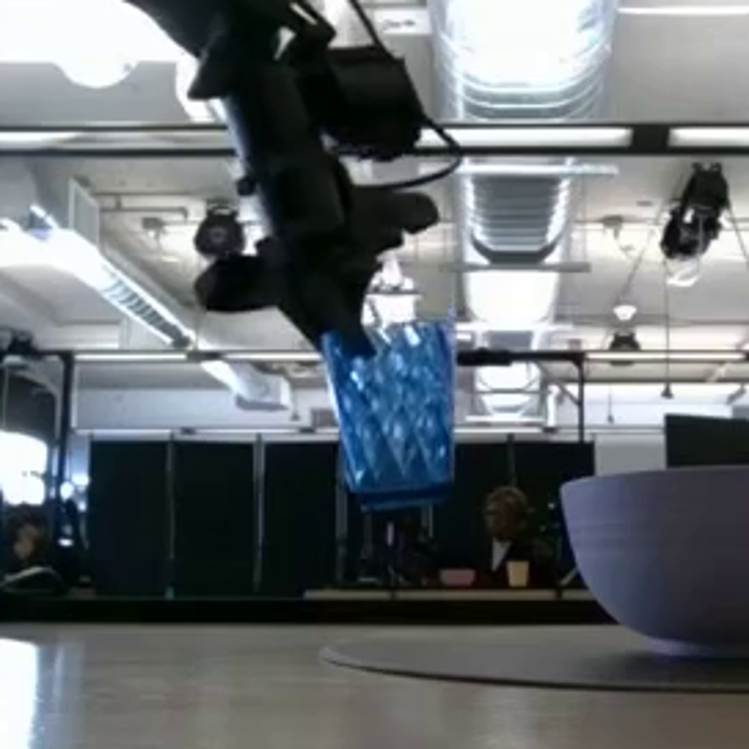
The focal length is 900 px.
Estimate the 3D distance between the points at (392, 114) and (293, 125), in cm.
8.1
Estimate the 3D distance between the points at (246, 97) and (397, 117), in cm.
10.9
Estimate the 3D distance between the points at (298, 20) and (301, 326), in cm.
19.5
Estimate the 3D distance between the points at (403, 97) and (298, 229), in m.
0.136
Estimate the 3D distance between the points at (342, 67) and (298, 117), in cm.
5.8
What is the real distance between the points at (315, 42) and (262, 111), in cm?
6.2
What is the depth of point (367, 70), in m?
0.622
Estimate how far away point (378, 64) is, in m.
0.632
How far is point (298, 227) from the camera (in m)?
0.579
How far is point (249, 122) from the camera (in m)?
0.581
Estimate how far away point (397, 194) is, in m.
0.550
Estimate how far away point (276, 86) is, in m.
0.579
